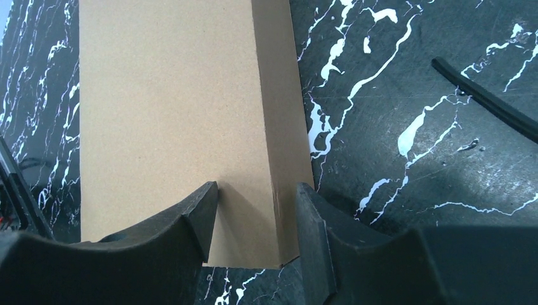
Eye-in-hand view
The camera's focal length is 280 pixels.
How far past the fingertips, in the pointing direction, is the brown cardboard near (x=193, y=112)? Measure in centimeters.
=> 4.3 centimeters
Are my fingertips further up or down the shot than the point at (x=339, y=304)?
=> up
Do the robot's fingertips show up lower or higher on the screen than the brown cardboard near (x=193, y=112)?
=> lower
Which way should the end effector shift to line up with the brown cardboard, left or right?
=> left
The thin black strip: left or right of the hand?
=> right
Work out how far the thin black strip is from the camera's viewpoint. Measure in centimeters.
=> 13.3 centimeters
